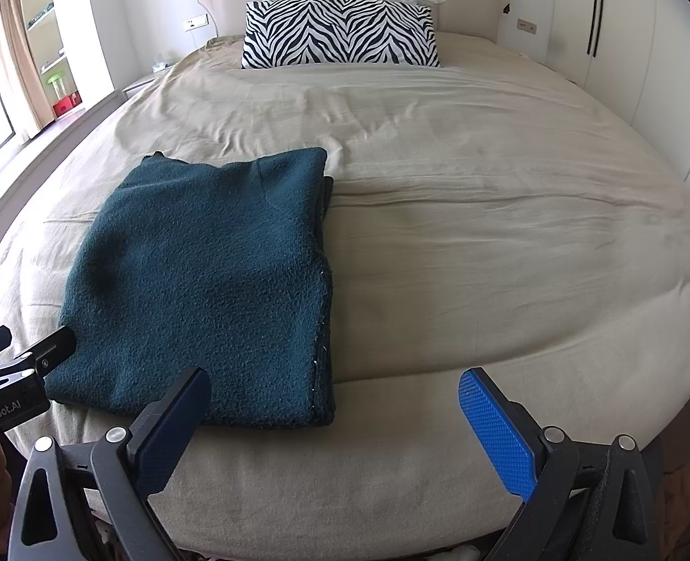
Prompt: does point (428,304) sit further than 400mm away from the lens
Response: no

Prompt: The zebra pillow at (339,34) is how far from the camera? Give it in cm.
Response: It's roughly 70.8cm from the lens.

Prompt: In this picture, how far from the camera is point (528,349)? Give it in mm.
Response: Its depth is about 188mm.

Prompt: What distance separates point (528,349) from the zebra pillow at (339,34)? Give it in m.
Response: 0.967m or so.

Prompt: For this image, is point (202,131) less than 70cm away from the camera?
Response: yes

